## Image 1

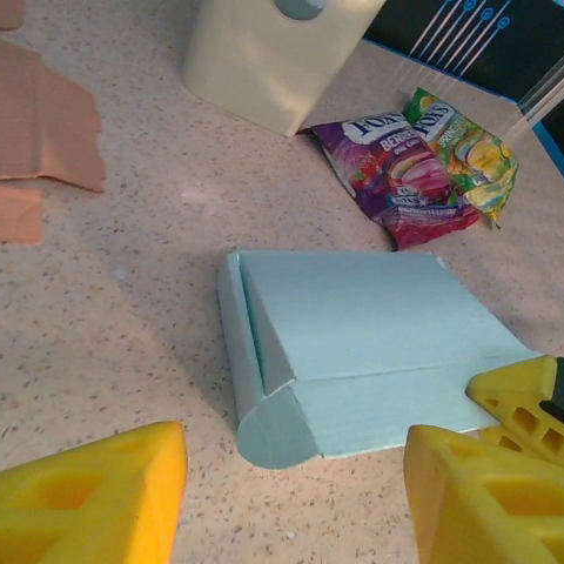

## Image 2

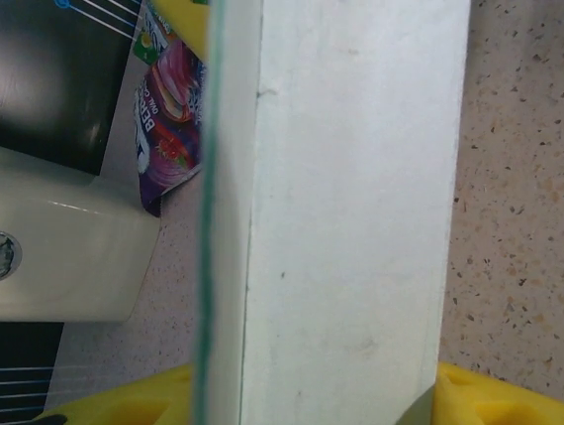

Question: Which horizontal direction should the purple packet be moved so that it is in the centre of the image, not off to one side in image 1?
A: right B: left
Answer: B

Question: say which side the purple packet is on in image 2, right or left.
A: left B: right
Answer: A

